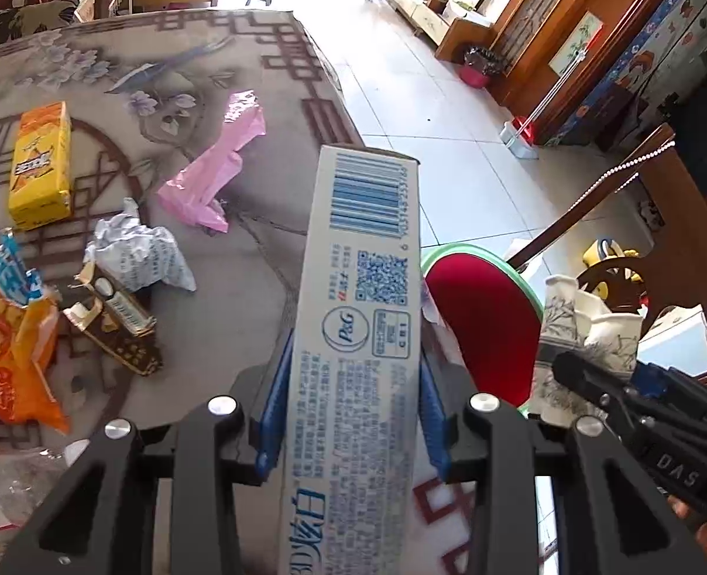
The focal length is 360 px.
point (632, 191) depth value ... 2.41 m
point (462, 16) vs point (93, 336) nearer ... point (93, 336)
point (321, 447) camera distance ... 0.09 m
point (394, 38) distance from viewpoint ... 2.10 m
